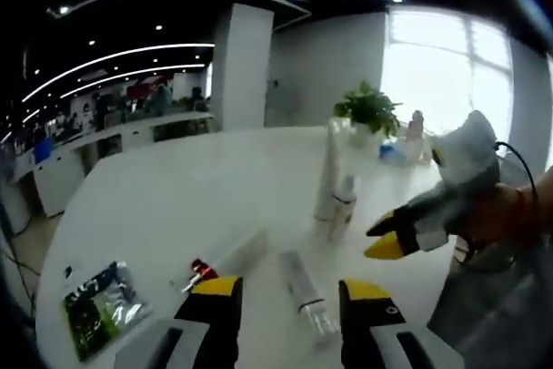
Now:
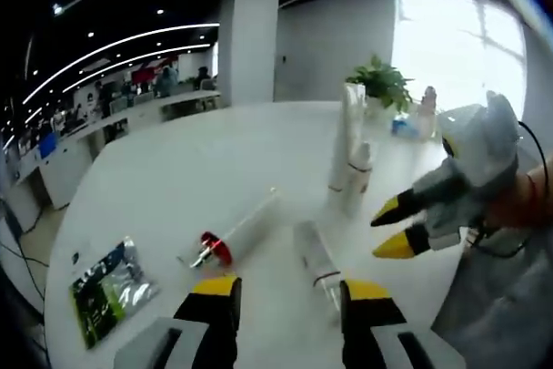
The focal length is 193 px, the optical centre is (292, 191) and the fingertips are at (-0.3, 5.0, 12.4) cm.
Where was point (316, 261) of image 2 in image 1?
[300, 289]
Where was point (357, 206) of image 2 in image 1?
[342, 235]
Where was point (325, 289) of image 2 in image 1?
[309, 315]
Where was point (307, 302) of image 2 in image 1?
[294, 328]
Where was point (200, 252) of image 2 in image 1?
[191, 278]
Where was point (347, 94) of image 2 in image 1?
[332, 127]
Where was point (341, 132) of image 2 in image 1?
[327, 162]
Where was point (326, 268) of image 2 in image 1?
[310, 296]
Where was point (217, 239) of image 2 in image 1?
[207, 266]
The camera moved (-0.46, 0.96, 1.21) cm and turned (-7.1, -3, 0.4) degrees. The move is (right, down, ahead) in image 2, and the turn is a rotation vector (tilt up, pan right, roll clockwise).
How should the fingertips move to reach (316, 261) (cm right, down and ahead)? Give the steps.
Match in image 1: (300, 289)
Lens distortion: small
Corrected for the turn = (300, 289) rotated by (7.1, 3, -0.4) degrees = (310, 261)
Disparity in x = 310 − 316 = -6 px, too small to triangulate
Depth by eye ≈ 18.7 cm
Right of the camera ≈ 2.4 cm
Down from the camera ≈ 7.1 cm
Offset = (right, down, depth) − fingertips = (2.4, 7.1, 18.7) − (-0.3, 5.0, 12.4) = (2.7, 2.1, 6.3) cm
If I closed now, would that point be between the fingertips? no
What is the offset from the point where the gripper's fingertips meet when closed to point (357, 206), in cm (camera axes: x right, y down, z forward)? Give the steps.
Match in image 1: (342, 235)
Lens distortion: small
Corrected for the turn = (342, 235) rotated by (7.1, 3, -0.4) degrees = (352, 210)
Disparity in x = 352 − 357 = -5 px, too small to triangulate
Depth by eye ≈ 27.6 cm
Right of the camera ≈ 9.8 cm
Down from the camera ≈ 2.2 cm
Offset = (right, down, depth) − fingertips = (9.8, 2.2, 27.6) − (-0.3, 5.0, 12.4) = (10.1, -2.8, 15.2) cm
If I closed now, would that point be between the fingertips? no
